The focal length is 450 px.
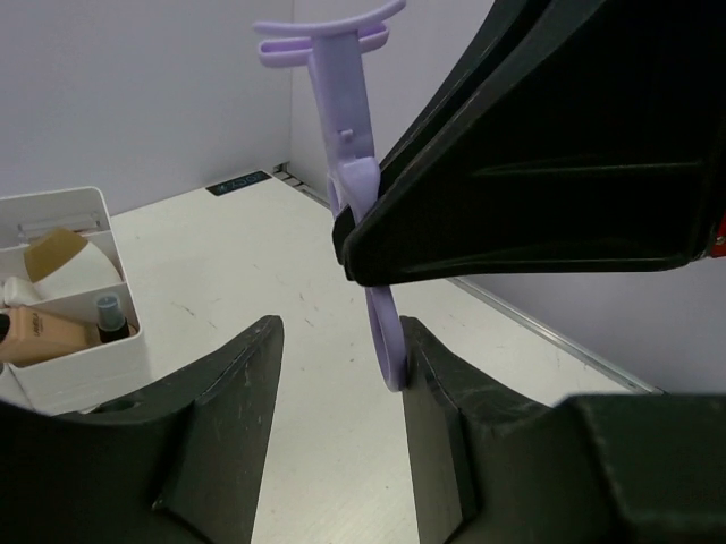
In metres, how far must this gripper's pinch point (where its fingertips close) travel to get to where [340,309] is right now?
0.372

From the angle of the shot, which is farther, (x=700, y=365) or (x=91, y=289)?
(x=700, y=365)

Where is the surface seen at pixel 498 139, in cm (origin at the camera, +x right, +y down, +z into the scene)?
(2.9, -2.8, 9.0)

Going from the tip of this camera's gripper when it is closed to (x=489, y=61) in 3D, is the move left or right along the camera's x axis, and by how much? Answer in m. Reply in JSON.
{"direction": "right", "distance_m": 0.039}

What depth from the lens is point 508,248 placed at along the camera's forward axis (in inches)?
4.03

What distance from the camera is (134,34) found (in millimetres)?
523

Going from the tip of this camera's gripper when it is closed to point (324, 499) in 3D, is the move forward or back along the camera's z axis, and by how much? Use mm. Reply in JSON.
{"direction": "forward", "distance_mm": 203}

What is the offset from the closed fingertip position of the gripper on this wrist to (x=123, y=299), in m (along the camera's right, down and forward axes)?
(-0.199, 0.004, 0.241)

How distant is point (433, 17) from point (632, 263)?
1.721 ft

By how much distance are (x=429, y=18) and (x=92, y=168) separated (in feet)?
1.513

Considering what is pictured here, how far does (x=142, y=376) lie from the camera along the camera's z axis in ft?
1.313

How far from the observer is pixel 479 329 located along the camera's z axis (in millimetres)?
522

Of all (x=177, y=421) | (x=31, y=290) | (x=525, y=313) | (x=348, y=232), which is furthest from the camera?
(x=525, y=313)

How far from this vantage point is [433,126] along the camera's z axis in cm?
11.2

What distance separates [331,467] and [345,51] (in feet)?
1.143

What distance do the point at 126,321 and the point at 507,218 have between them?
36.7 cm

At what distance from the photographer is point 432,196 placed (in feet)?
0.319

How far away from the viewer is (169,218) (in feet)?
2.057

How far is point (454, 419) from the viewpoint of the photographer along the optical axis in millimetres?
67

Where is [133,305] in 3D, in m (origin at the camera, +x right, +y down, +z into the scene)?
(-0.191, 0.025, 0.382)

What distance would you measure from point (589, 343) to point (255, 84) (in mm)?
600

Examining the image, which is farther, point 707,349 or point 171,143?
point 171,143

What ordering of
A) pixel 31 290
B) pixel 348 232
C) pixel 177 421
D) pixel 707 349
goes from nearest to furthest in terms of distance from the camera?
pixel 177 421 → pixel 348 232 → pixel 31 290 → pixel 707 349

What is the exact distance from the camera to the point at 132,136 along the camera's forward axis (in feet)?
1.914

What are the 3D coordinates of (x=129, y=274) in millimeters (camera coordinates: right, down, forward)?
(-268, -2, 529)

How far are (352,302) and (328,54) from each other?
44.6 centimetres

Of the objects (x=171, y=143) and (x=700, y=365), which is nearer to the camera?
(x=700, y=365)
